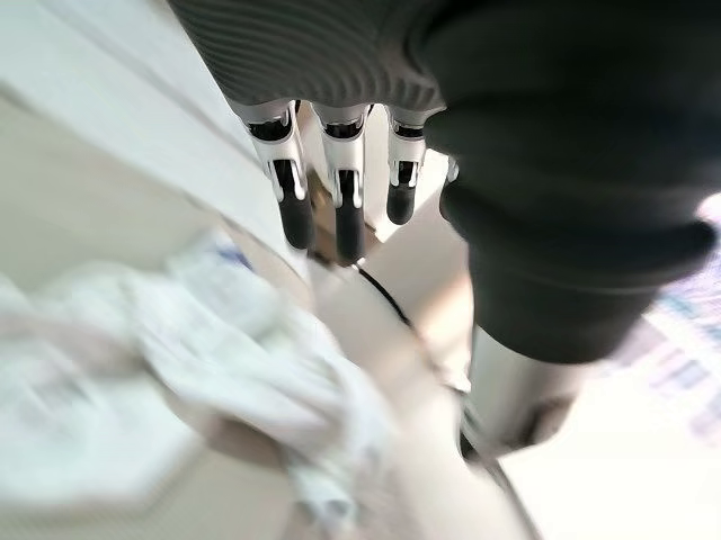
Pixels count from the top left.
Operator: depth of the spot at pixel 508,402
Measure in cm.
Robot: About 8.0 centimetres.
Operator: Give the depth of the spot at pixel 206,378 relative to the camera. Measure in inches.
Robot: About 7.2 inches.
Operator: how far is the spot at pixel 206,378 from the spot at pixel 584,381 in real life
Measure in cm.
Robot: About 17.2 centimetres.
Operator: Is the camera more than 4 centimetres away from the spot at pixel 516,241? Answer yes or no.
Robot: Yes.
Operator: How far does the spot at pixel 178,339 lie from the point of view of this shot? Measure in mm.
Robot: About 187 millimetres.
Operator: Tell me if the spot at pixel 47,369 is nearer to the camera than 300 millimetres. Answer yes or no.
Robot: Yes.
